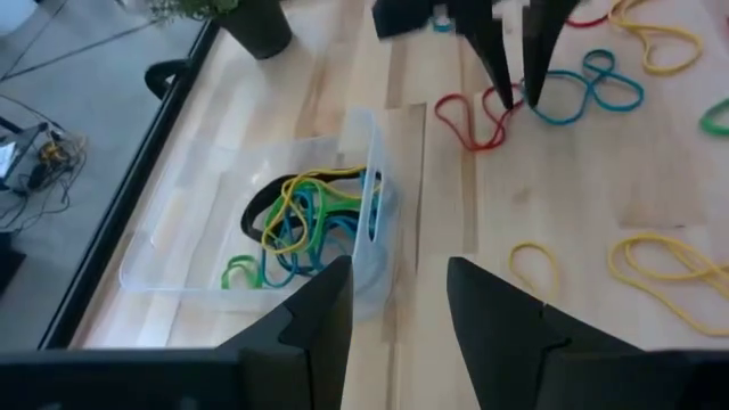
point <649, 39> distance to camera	291 millimetres
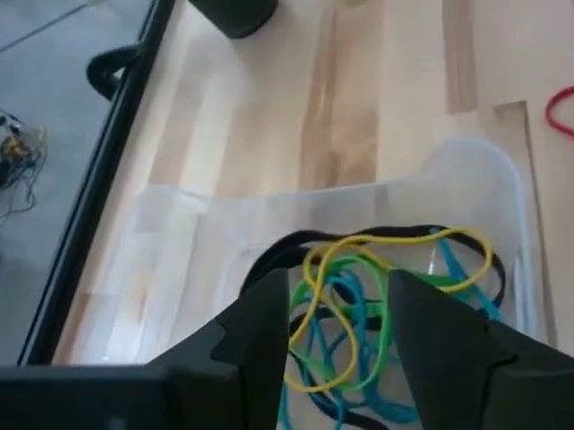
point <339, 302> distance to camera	188 millimetres
